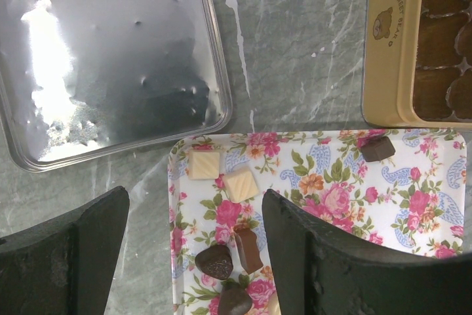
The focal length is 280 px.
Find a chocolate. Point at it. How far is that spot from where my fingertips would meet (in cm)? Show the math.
Where the fingertips would meet: pixel (194, 192), depth: about 14.9 cm
Chocolate: pixel (213, 259), depth: about 25.0 cm
Forward = object depth - fingertip depth = 25.0 - 14.9 = 10.1 cm
Right of the fingertips: about 1.3 cm
Down from the fingertips: about 7.1 cm
Distance = sqrt(forward^2 + right^2 + down^2) = sqrt(10.1^2 + 1.3^2 + 7.1^2) = 12.4 cm
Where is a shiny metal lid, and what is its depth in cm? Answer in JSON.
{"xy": [107, 68], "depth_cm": 24.0}
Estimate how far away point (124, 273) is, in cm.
25.7
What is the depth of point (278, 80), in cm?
26.4
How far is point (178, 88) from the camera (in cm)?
24.9
